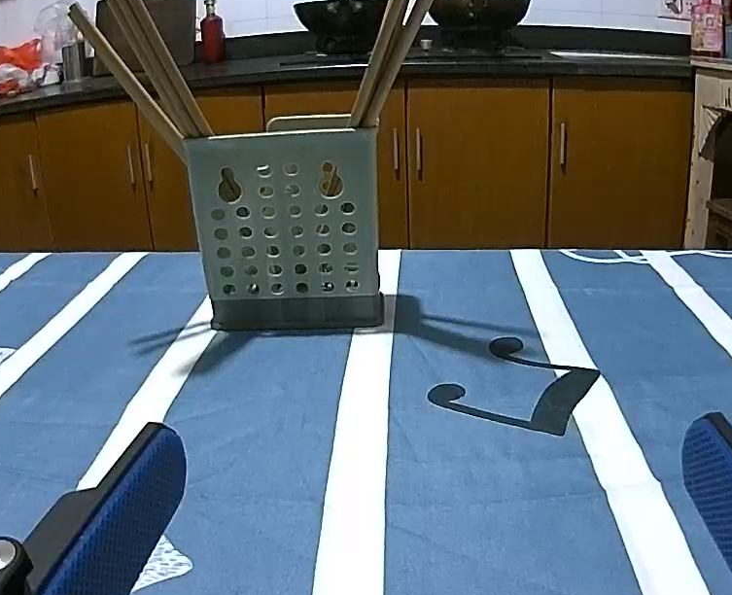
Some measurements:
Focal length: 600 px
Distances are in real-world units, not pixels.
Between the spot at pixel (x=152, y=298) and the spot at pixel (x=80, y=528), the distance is 43 cm.
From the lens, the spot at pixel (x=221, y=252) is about 41 cm away.
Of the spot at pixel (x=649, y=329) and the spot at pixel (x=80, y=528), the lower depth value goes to the spot at pixel (x=80, y=528).
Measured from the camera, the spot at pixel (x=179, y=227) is 167 cm away.
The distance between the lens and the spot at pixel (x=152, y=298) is 49 cm.
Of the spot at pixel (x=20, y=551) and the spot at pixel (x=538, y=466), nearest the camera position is the spot at pixel (x=20, y=551).
